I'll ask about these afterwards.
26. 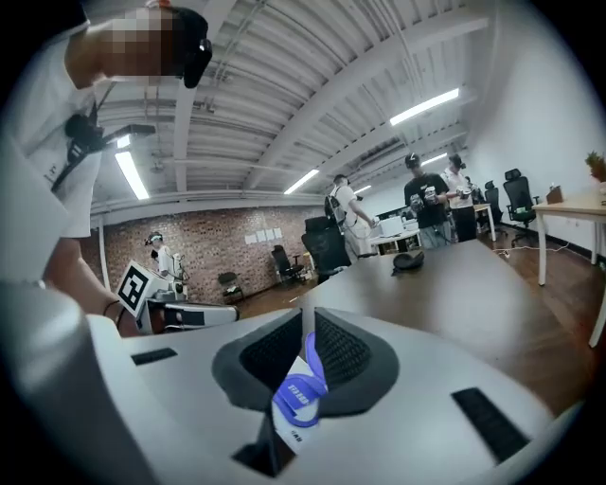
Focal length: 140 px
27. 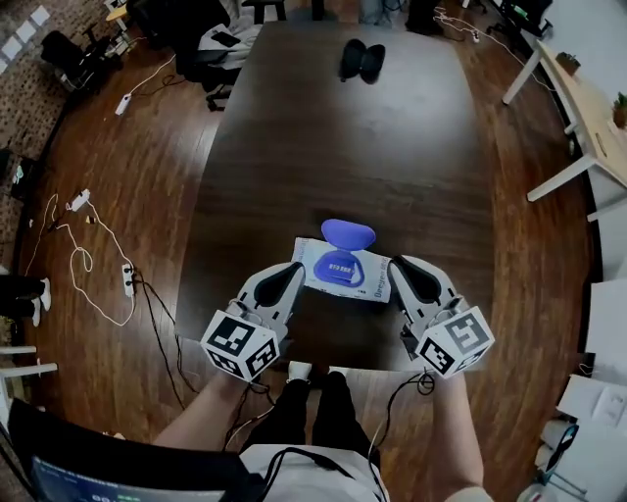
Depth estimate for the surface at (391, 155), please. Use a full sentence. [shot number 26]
Seen from the camera, the surface at (391, 155) lies at a depth of 3.07 m.
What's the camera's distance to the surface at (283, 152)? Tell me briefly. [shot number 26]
The surface at (283, 152) sits 2.35 m from the camera.
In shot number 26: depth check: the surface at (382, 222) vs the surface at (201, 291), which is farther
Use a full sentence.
Of the surface at (382, 222) and the surface at (201, 291), the one with the larger depth is the surface at (201, 291).
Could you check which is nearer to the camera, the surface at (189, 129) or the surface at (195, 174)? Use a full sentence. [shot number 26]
Looking at the surface at (189, 129) and the surface at (195, 174), what sits nearer the lens is the surface at (189, 129).
